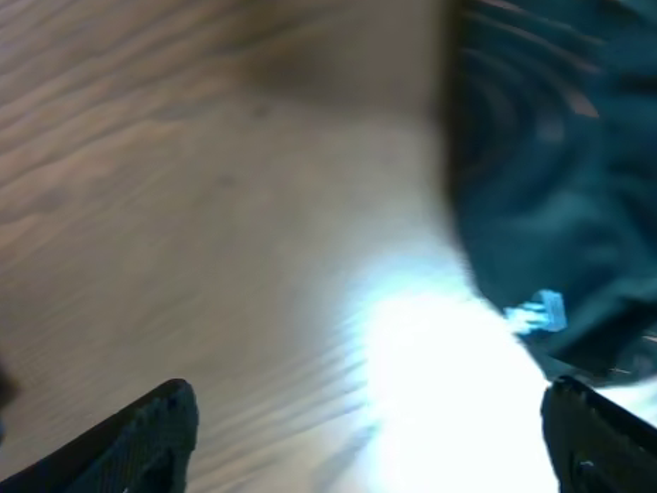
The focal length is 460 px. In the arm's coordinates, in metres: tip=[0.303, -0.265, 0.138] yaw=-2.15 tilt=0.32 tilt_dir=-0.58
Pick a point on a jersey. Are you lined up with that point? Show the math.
Jersey: at (622, 197)
Spot straight below the gripper: (369, 267)
Error right in the picture ≈ 0.124 m
Error up in the picture ≈ 0.038 m
Picture right, in the arm's axes = (cos(yaw), sin(yaw)) = (cos(-2.15), sin(-2.15)) = (-0.547, -0.837)
Picture up, in the arm's axes = (-sin(yaw), cos(yaw)) = (0.837, -0.547)
Move = error right × picture right + error up × picture up = 0.124 × (-0.547, -0.837) + 0.038 × (0.837, -0.547) = (-0.036, -0.125) m
Target = tip + move = (0.303, -0.265) + (-0.036, -0.125) = (0.267, -0.390) m
Length of the move = √((-0.036)² + (-0.125)²) = 0.130 m
Lined up (within 0.02 m)? 0.130 ≥ 0.02, so no
